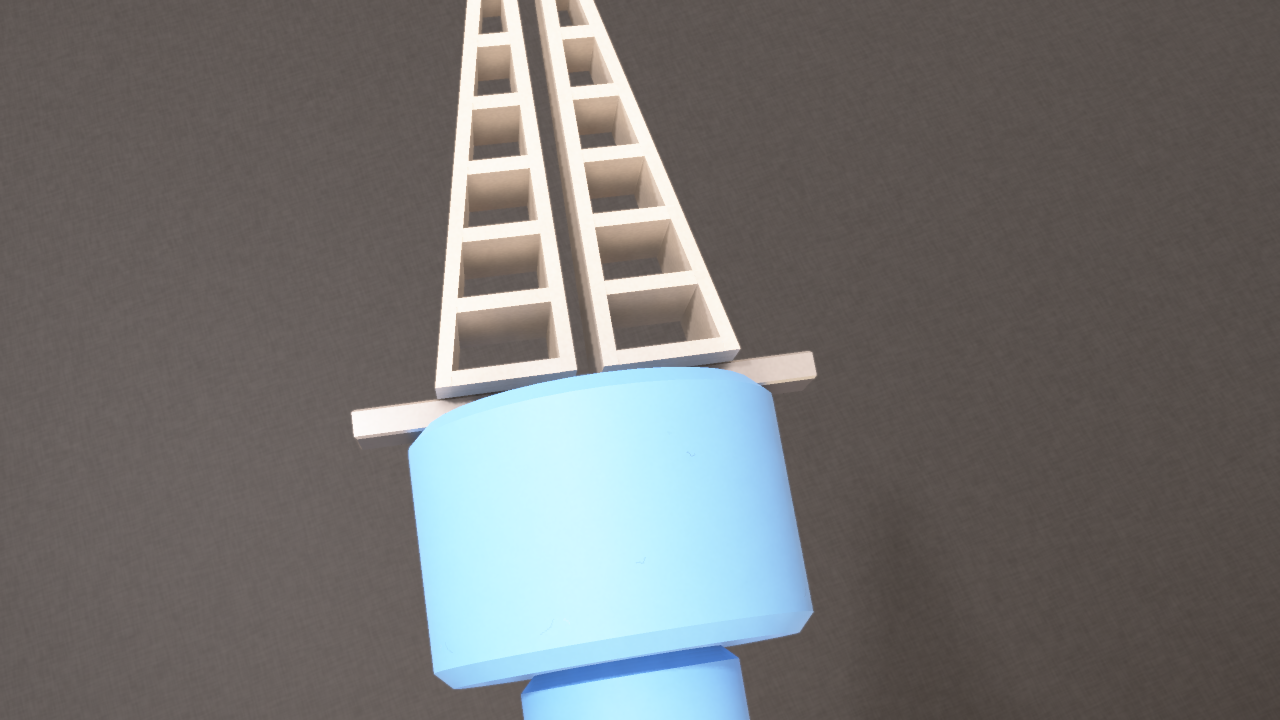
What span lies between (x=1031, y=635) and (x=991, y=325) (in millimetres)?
291

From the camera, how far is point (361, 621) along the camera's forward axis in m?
1.10

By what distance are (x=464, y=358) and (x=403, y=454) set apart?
0.352ft

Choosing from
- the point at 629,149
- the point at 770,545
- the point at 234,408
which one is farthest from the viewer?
the point at 234,408

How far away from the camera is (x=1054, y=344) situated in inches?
47.13

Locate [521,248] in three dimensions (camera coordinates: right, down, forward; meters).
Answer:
(-0.025, -0.023, 0.269)

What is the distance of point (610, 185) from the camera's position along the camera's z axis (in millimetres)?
284

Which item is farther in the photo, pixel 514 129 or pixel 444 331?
pixel 514 129

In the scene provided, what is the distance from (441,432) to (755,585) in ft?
0.21

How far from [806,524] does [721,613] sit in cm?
92.2

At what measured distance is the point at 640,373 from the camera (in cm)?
23.3

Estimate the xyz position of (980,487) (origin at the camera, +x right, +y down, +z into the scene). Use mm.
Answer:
(303, 113, 1141)

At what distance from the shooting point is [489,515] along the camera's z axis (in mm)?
229

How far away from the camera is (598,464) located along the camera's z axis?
0.23 m

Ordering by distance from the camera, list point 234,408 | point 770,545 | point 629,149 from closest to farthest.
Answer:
point 770,545
point 629,149
point 234,408

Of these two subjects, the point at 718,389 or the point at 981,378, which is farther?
the point at 981,378

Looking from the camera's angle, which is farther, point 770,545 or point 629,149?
point 629,149

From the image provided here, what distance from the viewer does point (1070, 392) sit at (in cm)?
117.7

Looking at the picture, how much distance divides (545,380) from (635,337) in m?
0.95

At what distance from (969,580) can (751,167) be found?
454 millimetres

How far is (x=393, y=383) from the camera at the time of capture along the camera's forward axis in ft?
3.90

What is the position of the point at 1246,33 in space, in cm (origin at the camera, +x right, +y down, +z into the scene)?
(63.3, -34.1, 133.8)

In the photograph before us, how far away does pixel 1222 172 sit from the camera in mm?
1270
